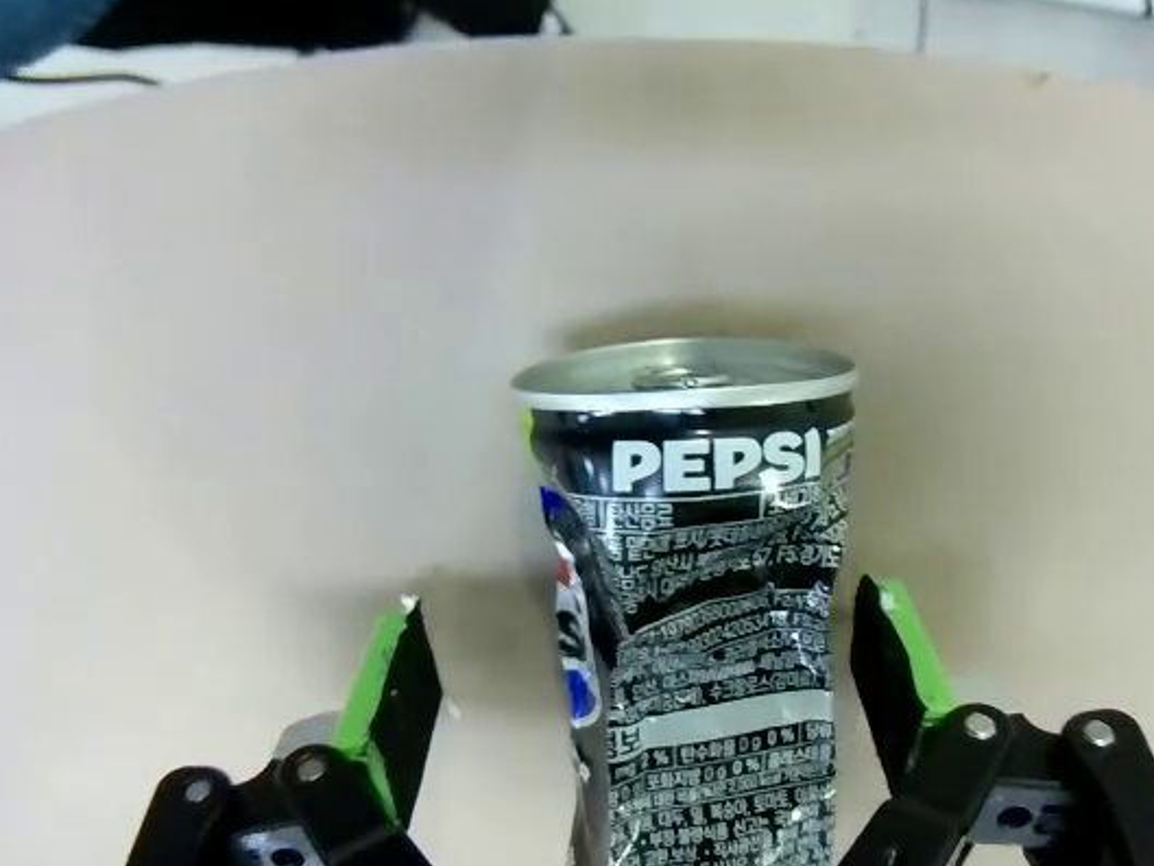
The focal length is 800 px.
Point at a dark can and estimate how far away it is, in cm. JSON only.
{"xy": [694, 459], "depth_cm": 10.4}
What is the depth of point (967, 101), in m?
0.127
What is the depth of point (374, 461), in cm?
14.8
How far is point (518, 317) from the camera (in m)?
0.140
